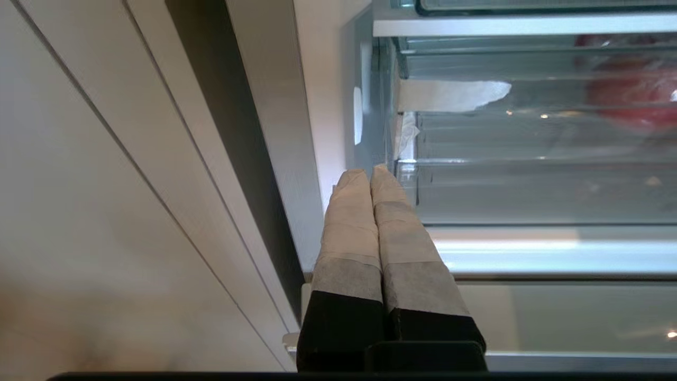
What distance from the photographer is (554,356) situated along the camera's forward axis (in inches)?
10.65

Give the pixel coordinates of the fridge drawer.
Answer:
[529, 196]

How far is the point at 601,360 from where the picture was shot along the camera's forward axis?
270mm
